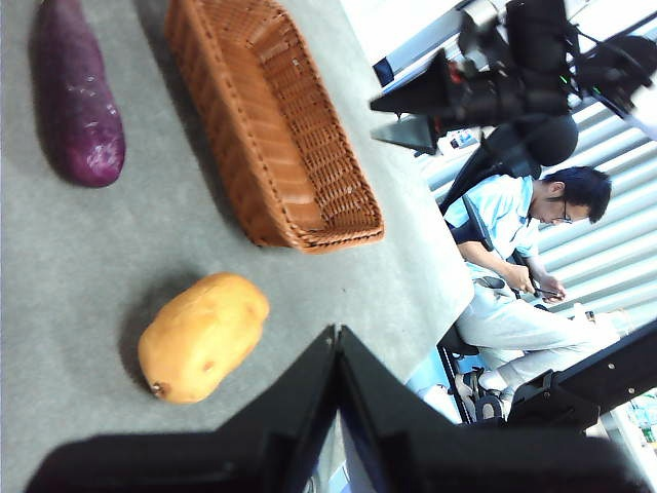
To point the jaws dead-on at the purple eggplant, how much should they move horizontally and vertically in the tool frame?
Left 15.4 centimetres, then up 5.7 centimetres

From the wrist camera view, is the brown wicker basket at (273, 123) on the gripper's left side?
Yep

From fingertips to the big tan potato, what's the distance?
14.7 centimetres

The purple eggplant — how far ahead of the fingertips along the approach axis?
17.7 centimetres

